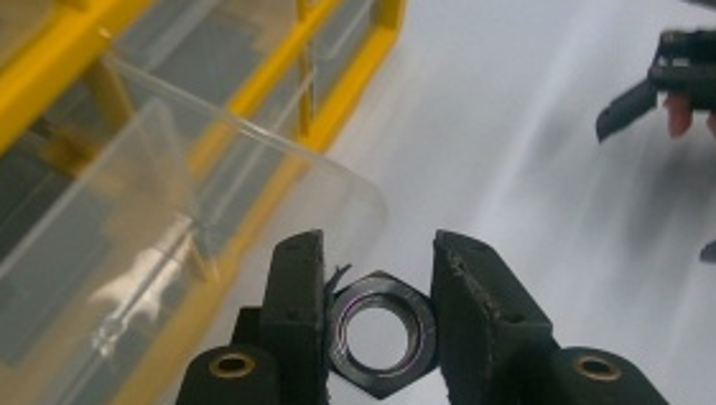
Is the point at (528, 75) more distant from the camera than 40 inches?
No
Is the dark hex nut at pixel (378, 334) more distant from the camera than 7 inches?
Yes
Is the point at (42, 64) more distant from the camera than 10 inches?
No
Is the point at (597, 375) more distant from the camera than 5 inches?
No
